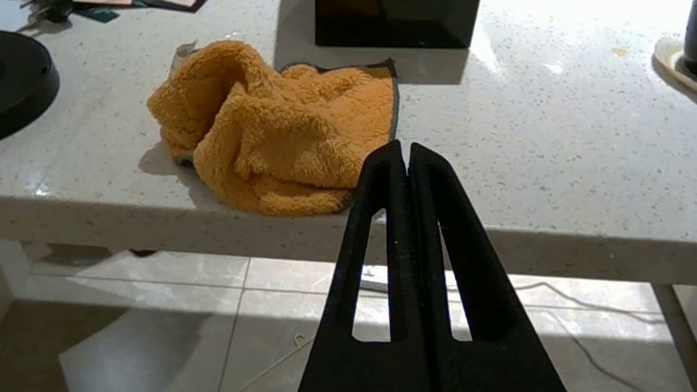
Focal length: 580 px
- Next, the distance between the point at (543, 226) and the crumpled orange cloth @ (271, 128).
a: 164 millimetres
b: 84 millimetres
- a: 164 millimetres
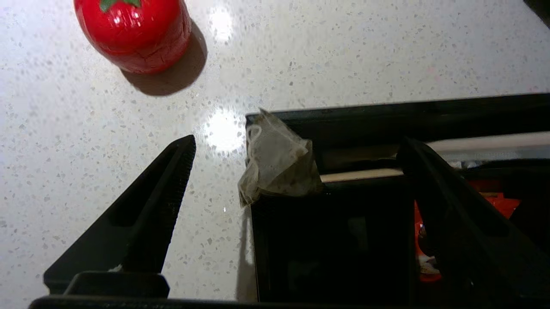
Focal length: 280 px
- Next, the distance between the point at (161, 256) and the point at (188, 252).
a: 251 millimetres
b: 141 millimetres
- b: 141 millimetres
